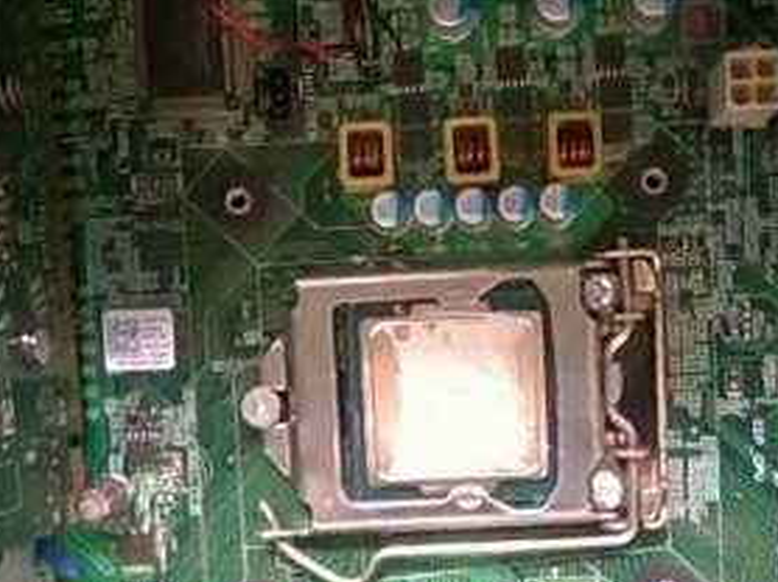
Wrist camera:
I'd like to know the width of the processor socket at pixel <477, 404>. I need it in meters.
Around 0.051m across.
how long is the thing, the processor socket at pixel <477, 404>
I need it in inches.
2.9in or so.
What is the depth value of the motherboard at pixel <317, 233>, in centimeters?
20.0cm or so.
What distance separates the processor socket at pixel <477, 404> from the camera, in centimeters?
Roughly 19.8cm.
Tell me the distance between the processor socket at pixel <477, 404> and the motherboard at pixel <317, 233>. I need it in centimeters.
Just about 4.2cm.
